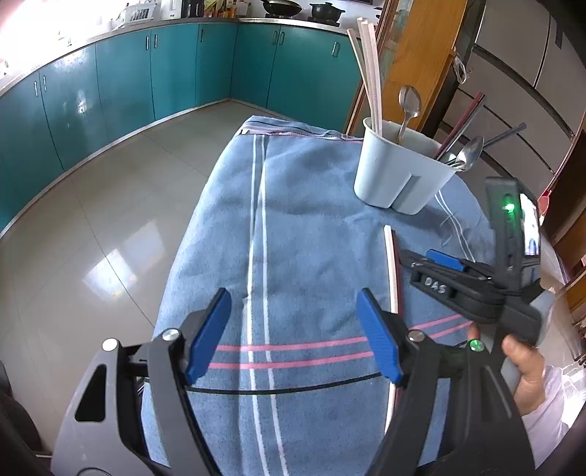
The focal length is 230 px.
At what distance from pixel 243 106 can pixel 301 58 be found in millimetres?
691

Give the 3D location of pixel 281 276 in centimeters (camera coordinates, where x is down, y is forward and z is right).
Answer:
(3.9, 20.0, -1.0)

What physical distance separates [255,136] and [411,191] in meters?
0.254

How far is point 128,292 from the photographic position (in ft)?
1.937

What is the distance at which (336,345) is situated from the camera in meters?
0.167

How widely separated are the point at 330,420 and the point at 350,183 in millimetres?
287

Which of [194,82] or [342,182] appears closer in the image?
[342,182]

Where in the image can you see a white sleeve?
(546, 406)

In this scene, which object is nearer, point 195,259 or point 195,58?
point 195,259

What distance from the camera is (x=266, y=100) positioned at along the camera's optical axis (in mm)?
1536

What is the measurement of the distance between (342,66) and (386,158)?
1281mm

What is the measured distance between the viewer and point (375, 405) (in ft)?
0.442

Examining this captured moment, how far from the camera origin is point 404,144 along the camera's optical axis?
26.4 cm

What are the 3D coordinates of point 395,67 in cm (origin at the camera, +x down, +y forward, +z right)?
(-64.1, 63.1, 39.8)

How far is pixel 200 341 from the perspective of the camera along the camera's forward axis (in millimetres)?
73

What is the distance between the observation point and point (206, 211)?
0.232 meters

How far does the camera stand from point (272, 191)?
269 mm

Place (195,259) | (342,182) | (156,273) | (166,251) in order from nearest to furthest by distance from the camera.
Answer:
1. (195,259)
2. (342,182)
3. (156,273)
4. (166,251)
